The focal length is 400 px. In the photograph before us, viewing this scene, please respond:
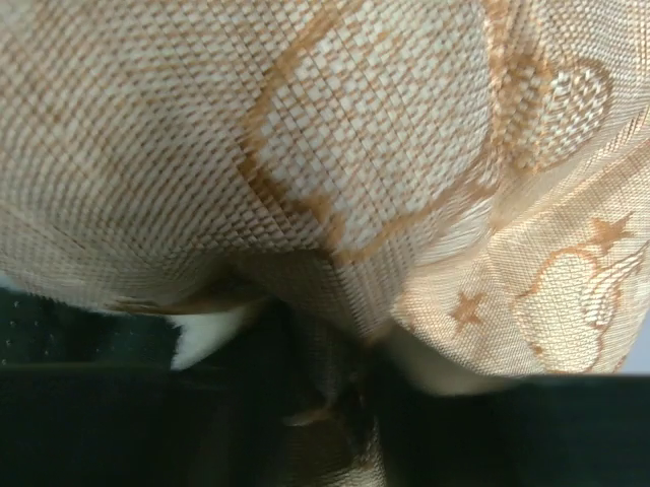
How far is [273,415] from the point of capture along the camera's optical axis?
77mm

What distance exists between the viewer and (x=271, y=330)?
0.323 ft

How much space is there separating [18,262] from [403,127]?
0.08 m

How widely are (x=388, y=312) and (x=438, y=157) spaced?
0.132 feet

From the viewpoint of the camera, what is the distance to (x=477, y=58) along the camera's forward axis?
3.23 inches

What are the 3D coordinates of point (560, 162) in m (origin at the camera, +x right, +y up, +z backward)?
(0.068, 0.026, -0.119)

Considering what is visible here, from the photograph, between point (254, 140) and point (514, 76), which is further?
point (514, 76)

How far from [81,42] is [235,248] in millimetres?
44

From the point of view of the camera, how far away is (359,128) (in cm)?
7.5

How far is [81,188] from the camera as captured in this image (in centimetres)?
7.3

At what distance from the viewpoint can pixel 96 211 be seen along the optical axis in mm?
76

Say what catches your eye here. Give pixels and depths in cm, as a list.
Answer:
- pillow (305, 132): 7.2 cm

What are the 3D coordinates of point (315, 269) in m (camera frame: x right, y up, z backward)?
(-0.004, -0.004, -0.083)

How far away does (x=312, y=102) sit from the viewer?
0.231 ft

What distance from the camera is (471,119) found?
0.284ft

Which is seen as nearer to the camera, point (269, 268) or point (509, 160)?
point (269, 268)

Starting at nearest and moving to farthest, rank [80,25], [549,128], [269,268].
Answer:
[80,25] → [269,268] → [549,128]
